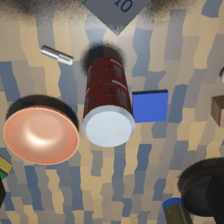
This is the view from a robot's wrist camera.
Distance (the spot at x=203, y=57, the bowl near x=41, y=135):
28.8 centimetres.
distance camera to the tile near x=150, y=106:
36.2 centimetres.
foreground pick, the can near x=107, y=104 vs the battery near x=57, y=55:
The can.
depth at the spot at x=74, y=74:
33.5 centimetres.
